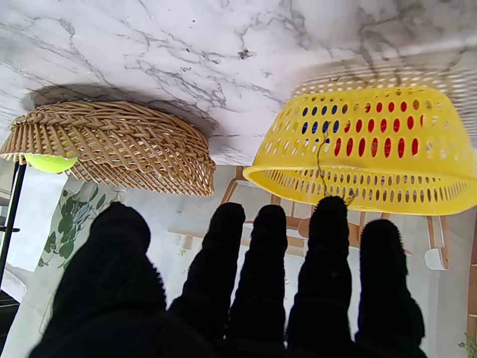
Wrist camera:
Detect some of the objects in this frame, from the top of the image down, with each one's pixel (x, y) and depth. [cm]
- brown wicker basket: [126, 144], 27.8 cm
- green tennis ball: [49, 164], 38.1 cm
- wooden chair: [436, 258], 64.6 cm

